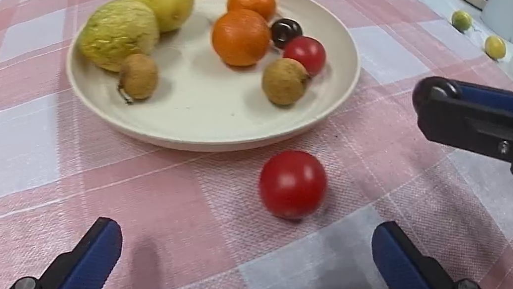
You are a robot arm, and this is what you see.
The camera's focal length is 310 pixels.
Between the red tomato located at [293, 181] and the cream plate located at [205, 105], the nearer to the camera turns out to be the red tomato.
Measured across, the red tomato located at [293, 181] comes to 3.0 centimetres.
